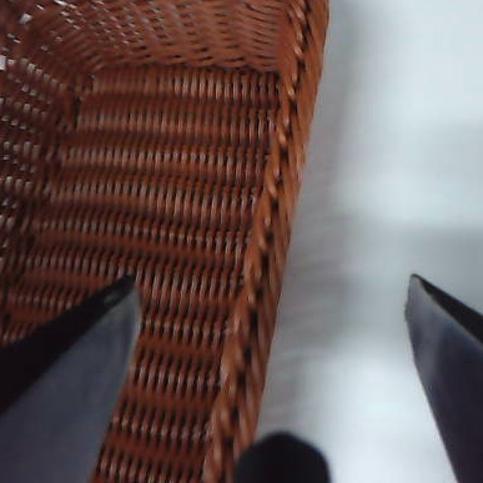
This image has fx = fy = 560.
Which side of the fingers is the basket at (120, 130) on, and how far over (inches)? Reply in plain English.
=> Approximately 3.4 inches left.
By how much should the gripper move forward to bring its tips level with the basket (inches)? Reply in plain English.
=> 8.0 inches or so.
